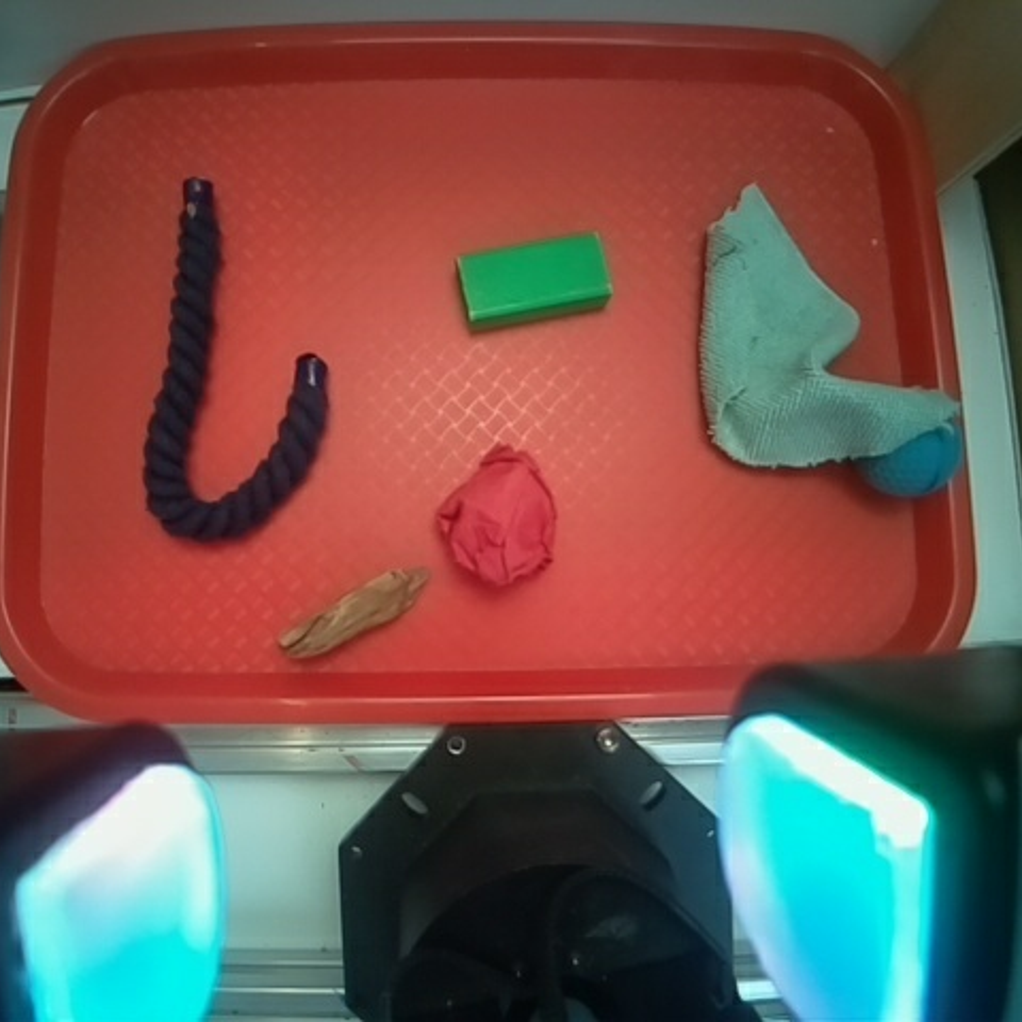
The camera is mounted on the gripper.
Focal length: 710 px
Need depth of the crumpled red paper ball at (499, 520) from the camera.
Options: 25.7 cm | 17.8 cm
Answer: 25.7 cm
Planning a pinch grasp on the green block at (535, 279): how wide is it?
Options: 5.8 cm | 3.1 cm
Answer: 3.1 cm
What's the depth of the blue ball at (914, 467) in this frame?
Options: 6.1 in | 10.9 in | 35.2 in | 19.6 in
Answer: 10.9 in
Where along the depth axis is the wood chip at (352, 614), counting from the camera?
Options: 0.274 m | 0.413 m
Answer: 0.274 m
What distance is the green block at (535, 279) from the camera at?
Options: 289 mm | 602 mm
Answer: 289 mm
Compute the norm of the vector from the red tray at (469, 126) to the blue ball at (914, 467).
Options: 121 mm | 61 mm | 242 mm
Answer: 242 mm
